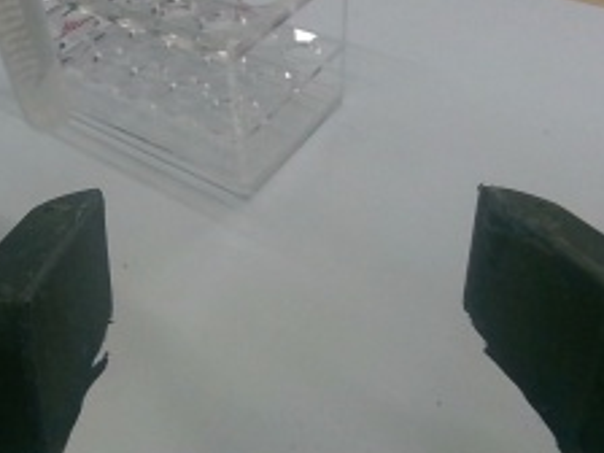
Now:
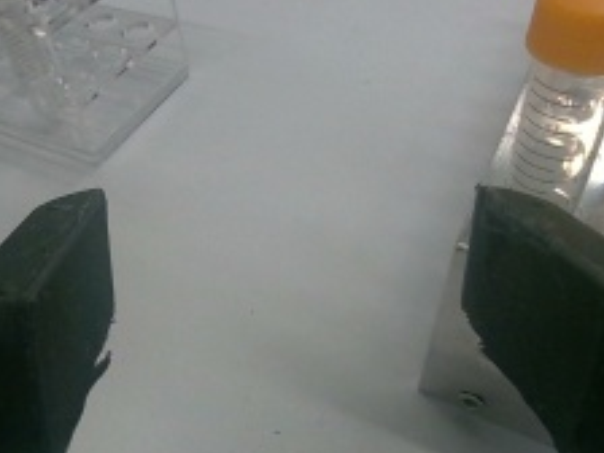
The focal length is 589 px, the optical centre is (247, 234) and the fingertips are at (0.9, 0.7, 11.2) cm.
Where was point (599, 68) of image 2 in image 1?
out of view
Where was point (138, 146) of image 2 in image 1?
[290, 181]
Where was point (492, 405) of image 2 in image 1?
out of view
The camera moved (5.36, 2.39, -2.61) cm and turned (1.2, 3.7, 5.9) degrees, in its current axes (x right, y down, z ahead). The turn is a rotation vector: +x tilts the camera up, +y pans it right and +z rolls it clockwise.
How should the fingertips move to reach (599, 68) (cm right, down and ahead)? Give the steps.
Match in image 1: out of view, so can't triangulate
Depth by eye ≈ 10.1 cm
Right of the camera = (x - centre x) * depth / focal length = (599 - 247) * 10.1 / 589 = 6.0 cm
Down from the camera = (y - centre y) * depth / focal length = (68 - 234) * 10.1 / 589 = -2.8 cm
From the fingertips = (right, down, depth) - fingertips = (6.0, -2.8, 10.1) - (0.9, 0.7, 11.2) = (5.1, -3.5, -1.1) cm
Is that point where the fingertips would close? no
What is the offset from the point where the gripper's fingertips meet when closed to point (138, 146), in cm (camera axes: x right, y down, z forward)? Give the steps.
Match in image 1: (290, 181)
Lens distortion: small
With the camera's turn undone = (290, 181) rotated by (-1.2, -3.7, -5.9) degrees = (247, 191)
Disparity in x = 247 - 138 = 109 px
Pixels from centre = 247 - 247 = 0 px
Depth = (focal length * move right - pixels from centre * move ahead) / disparity = (589 * 5.36 - 0 * (-2.61)) / 109 = (3157.04 - 0) / 109 = 3157.04 / 109 = 29.0 cm
Right of the camera = (x - centre x) * depth / focal length = (138 - 247) * 29.0 / 589 = -5.4 cm
Down from the camera = (y - centre y) * depth / focal length = (146 - 234) * 29.0 / 589 = -4.3 cm
From the fingertips = (right, down, depth) - fingertips = (-5.4, -4.3, 29.0) - (0.9, 0.7, 11.2) = (-6.3, -5.0, 17.8) cm
Is that point where the fingertips would close? no
